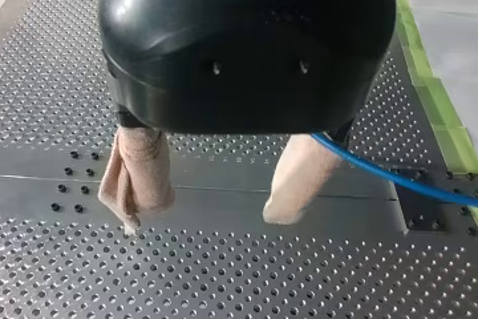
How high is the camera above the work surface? Approximately 44 centimeters
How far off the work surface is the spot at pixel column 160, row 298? Approximately 0 centimeters
